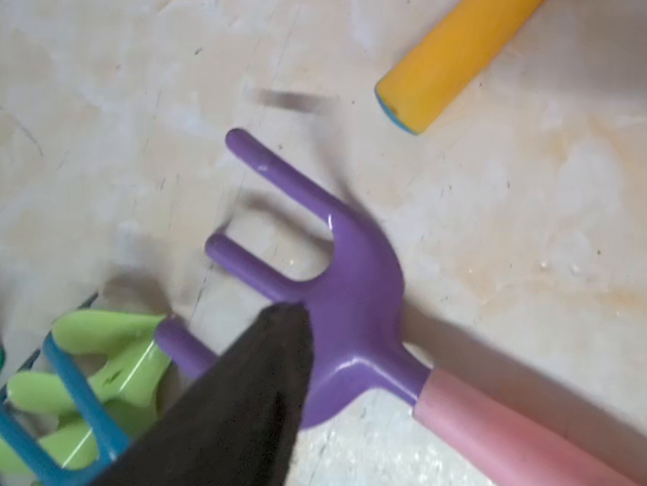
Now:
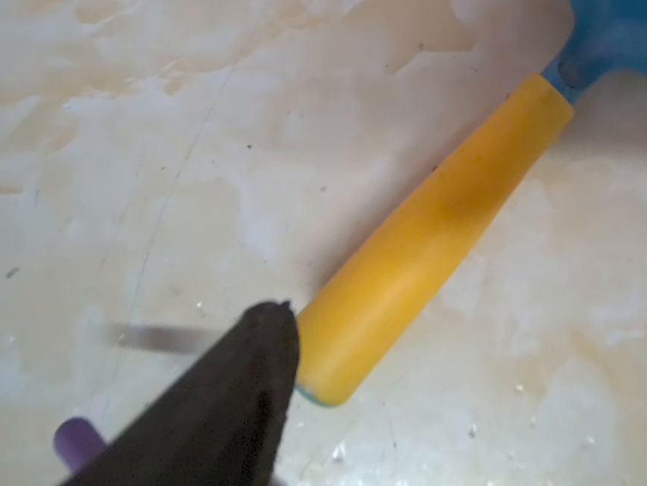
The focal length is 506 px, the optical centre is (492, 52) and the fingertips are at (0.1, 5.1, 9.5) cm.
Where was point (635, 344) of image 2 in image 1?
[639, 128]
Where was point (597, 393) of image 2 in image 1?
[608, 162]
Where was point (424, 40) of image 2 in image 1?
out of view
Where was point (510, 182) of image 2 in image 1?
out of view
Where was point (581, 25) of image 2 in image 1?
out of view
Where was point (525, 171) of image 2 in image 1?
out of view
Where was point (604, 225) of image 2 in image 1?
[619, 35]
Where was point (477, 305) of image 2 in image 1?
[517, 90]
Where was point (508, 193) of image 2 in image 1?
out of view
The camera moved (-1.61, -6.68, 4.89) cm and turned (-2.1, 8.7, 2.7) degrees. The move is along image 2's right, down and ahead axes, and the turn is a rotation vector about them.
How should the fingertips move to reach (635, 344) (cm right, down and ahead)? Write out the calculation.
Same point in image 1: (639, 128)
Lens distortion: small
Corrected for the turn = (639, 128) rotated by (2.1, -8.7, -2.7) degrees = (561, 102)
Parallax in y = 102 - 344 = -242 px
Pixels from centre = 102 - 52 = 50 px
Depth = (focal length * move down - pixels from centre * move ahead) / parallax = (506 * (-6.68) - 50 * 4.89) / (-242) = (-3380.08 - 244.5) / (-242) = -3624.58 / (-242) = 15.0 cm
Right of the camera ≈ 4.2 cm
Down from the camera ≈ 8.1 cm
From the fingertips = (right, down, depth) - fingertips = (4.2, 8.1, 15.0) - (0.1, 5.1, 9.5) = (4.1, 3.0, 5.5) cm
Between the fingers? no
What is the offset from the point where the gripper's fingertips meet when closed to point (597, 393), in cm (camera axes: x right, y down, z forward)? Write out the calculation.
Same point in image 1: (608, 162)
Lens distortion: small
Corrected for the turn = (608, 162) rotated by (2.1, -8.7, -2.7) degrees = (533, 137)
Parallax in y = 137 - 393 = -256 px
Pixels from centre = 137 - 52 = 85 px
Depth = (focal length * move down - pixels from centre * move ahead) / parallax = (506 * (-6.68) - 85 * 4.89) / (-256) = (-3380.08 - 415.65) / (-256) = -3795.73 / (-256) = 14.8 cm
Right of the camera ≈ 3.1 cm
Down from the camera ≈ 9.3 cm
From the fingertips = (right, down, depth) - fingertips = (3.1, 9.3, 14.8) - (0.1, 5.1, 9.5) = (3.0, 4.2, 5.3) cm
Between the fingers? no
